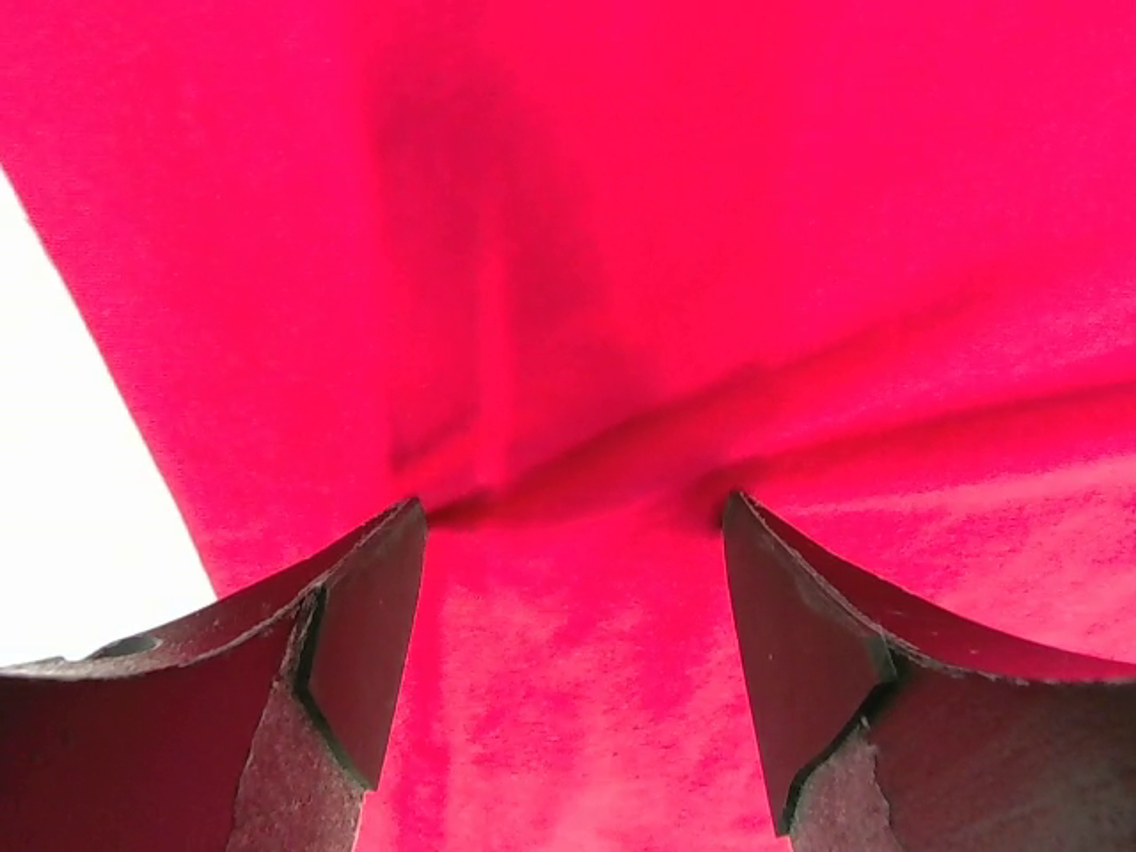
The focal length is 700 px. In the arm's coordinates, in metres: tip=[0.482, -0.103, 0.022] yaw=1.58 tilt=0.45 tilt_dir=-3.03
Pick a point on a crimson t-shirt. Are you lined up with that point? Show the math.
Crimson t-shirt: at (709, 213)
Where the gripper would land: (571, 505)
Offset right in the image ≈ 0.026 m
Offset up in the image ≈ 0.062 m
Image right, in the arm's axes = (cos(yaw), sin(yaw)) = (cos(1.58), sin(1.58)) = (-0.009, 1.000)
Image up, in the arm's axes = (-sin(yaw), cos(yaw)) = (-1.000, -0.009)
Move = offset right · image right + offset up · image up = 0.026 · (-0.009, 1.000) + 0.062 · (-1.000, -0.009) = (-0.062, 0.025) m
Target = tip + move = (0.482, -0.103) + (-0.062, 0.025) = (0.420, -0.078) m
Distance to move = √((-0.062)² + 0.025²) = 0.067 m
Lined up (within 0.02 m)? 0.067 ≥ 0.02, so no
